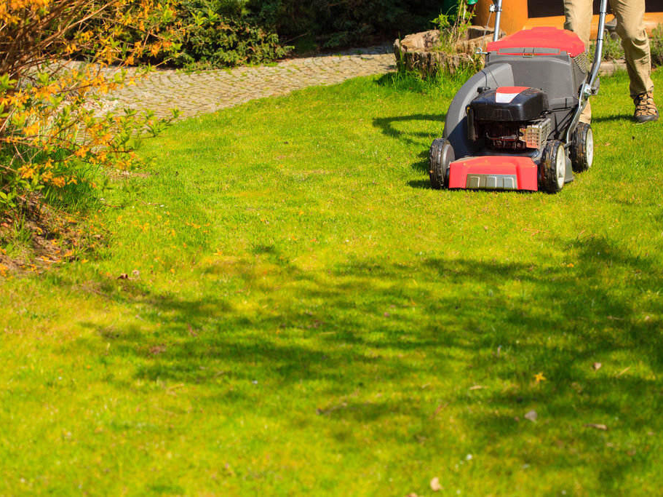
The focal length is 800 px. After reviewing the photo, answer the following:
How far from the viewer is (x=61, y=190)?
20.5ft

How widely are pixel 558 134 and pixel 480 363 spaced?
3887 millimetres

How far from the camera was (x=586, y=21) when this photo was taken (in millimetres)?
8300

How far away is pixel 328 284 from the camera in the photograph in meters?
5.33

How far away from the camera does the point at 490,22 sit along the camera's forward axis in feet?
43.3

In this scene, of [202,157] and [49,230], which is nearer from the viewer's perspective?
[49,230]

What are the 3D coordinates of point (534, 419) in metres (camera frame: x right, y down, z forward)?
(0.93, 0.78, 3.64)

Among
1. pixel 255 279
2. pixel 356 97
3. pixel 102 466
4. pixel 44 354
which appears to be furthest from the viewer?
pixel 356 97

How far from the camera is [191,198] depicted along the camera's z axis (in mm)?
7269

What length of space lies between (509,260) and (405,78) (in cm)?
668

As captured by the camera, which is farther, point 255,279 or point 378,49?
point 378,49

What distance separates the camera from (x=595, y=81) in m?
7.65

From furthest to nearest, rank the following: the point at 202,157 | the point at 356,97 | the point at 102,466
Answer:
the point at 356,97 → the point at 202,157 → the point at 102,466

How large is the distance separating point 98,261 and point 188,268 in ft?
2.17

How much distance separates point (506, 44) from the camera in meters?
7.61

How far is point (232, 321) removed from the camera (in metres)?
4.86

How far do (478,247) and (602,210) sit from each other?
4.11ft

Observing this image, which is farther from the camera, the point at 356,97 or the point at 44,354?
the point at 356,97

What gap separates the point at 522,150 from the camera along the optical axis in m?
6.98

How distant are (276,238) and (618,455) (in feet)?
11.1

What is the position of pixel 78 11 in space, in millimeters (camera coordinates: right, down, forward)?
(-1739, -1629, 5515)

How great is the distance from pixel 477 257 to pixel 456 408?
200 centimetres

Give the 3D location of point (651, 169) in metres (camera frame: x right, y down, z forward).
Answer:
(2.93, -0.73, 7.25)
